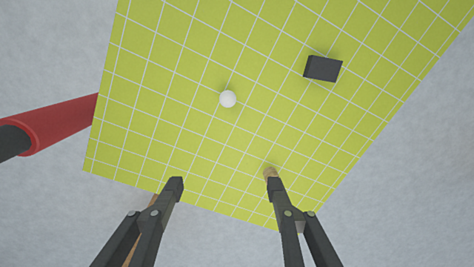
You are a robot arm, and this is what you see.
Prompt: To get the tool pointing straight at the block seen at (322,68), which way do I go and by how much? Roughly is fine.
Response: right 18 centimeters, up 7 centimeters

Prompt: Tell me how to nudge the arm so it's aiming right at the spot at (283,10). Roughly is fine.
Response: right 10 centimeters, up 17 centimeters

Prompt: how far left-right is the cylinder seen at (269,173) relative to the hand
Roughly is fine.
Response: right 9 centimeters

